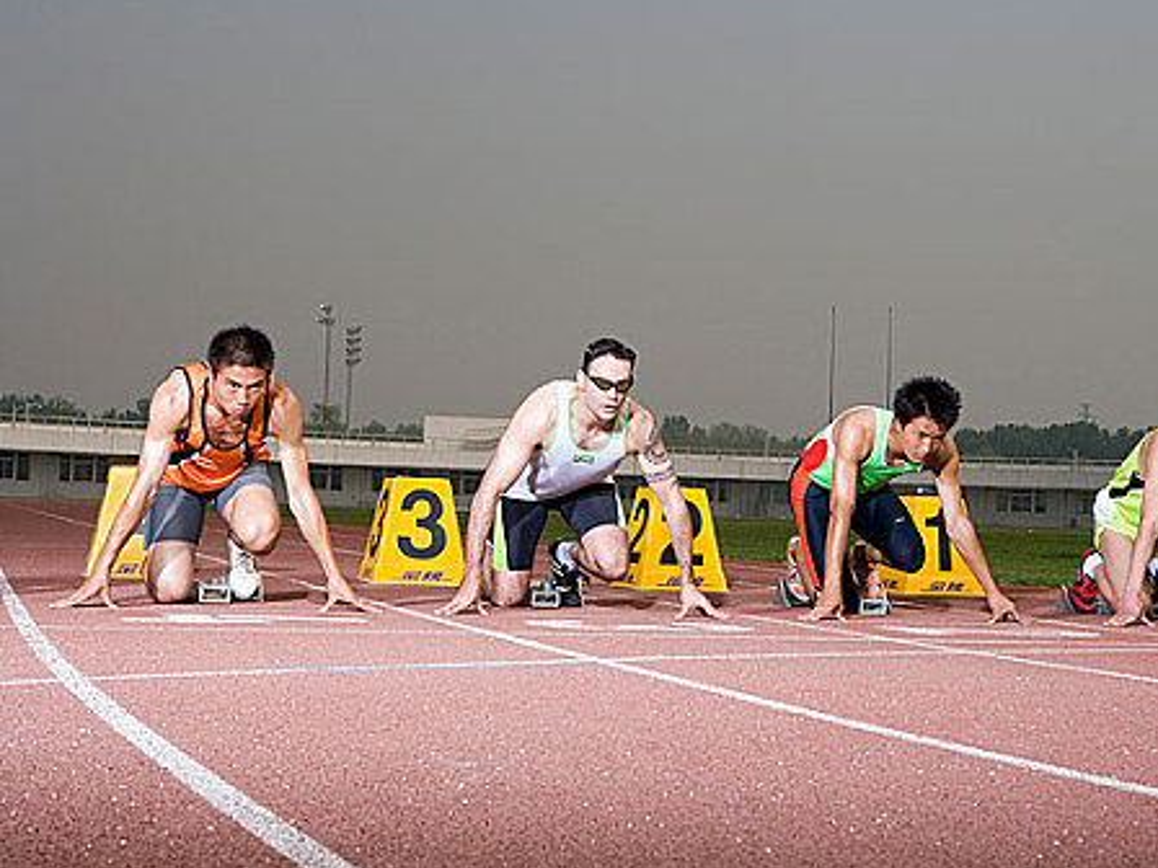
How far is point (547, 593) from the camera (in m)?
11.305
